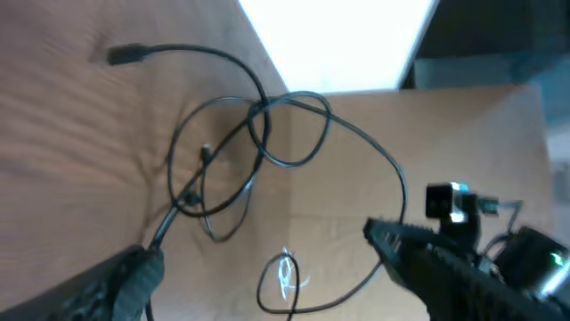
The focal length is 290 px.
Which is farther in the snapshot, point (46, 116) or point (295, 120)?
point (295, 120)

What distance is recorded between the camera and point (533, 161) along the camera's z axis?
2.758 feet

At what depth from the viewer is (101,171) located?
23.5 centimetres

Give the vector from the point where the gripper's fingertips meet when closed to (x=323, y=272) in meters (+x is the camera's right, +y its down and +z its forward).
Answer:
(0.119, 0.328, 0.844)

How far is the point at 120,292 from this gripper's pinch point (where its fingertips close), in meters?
0.049

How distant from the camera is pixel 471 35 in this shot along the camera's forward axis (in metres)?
0.846

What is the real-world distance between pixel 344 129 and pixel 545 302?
0.742 metres

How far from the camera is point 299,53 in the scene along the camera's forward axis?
73.8 cm

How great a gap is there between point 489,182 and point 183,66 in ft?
2.985

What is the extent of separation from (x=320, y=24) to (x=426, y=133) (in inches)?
20.40

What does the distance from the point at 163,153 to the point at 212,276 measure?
0.687 ft

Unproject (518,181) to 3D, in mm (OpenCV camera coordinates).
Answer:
(683, 60, 844)

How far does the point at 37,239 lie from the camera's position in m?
0.185

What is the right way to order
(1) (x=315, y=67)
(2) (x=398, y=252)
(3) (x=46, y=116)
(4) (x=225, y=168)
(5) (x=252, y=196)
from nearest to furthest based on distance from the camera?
(3) (x=46, y=116)
(2) (x=398, y=252)
(4) (x=225, y=168)
(5) (x=252, y=196)
(1) (x=315, y=67)

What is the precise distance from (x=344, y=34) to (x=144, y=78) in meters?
0.502

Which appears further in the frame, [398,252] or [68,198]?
[398,252]

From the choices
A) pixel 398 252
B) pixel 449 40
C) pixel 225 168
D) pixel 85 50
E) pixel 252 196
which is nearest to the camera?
pixel 85 50

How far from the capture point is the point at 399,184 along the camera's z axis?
3.043ft

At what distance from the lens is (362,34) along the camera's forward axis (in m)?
0.658

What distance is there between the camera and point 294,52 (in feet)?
2.405

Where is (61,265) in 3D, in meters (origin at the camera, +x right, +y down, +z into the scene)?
(-0.158, 0.073, 0.200)

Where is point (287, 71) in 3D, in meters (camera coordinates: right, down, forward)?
(0.000, -0.259, 0.840)

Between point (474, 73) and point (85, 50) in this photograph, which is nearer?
point (85, 50)

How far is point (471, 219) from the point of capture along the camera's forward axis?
0.983 feet

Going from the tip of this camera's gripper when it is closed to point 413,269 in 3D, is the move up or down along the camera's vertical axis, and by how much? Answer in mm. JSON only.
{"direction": "down", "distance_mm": 71}

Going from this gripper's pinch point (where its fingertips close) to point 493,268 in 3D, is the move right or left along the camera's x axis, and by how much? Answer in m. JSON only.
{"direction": "right", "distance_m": 0.225}

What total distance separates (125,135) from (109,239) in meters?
0.092
